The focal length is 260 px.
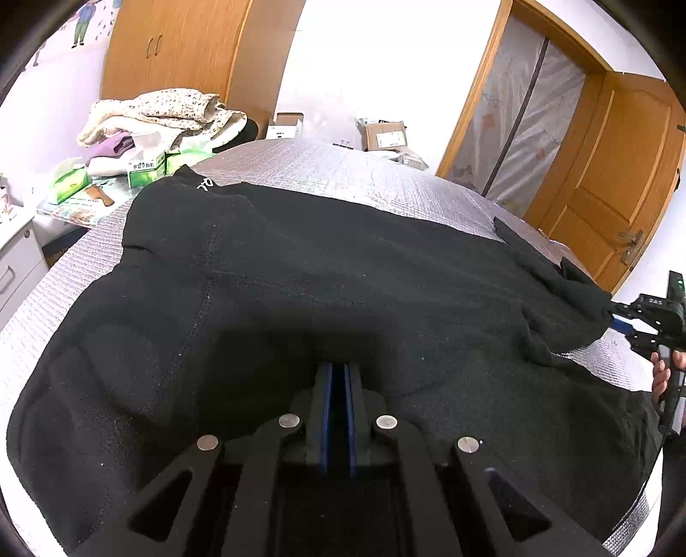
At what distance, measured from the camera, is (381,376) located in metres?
0.124

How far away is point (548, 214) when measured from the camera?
1.243 meters

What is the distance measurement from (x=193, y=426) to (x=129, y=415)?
0.101 feet

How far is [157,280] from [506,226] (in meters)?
0.460

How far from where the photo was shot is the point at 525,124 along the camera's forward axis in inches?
43.87

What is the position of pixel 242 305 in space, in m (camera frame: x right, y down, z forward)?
(-0.049, 0.002, 0.125)

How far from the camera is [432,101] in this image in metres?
1.006

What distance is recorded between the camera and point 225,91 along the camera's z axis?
660 millimetres

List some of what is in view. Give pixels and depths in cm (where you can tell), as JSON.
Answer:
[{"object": "black sweatshirt", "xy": [326, 274], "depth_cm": 14.8}, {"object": "wooden wardrobe", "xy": [180, 47]}, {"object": "wooden door", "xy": [622, 172]}]

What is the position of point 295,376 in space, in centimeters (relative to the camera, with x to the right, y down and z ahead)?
(-2.0, 3.5, 11.5)

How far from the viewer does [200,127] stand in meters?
0.530

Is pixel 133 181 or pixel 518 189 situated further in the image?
pixel 518 189

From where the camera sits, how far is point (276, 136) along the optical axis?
1.135 metres

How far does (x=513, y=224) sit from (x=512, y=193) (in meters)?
1.437

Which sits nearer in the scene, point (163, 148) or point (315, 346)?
point (315, 346)

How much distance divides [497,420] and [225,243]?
7.17 inches

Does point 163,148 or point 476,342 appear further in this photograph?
point 163,148

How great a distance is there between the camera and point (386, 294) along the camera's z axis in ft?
0.516
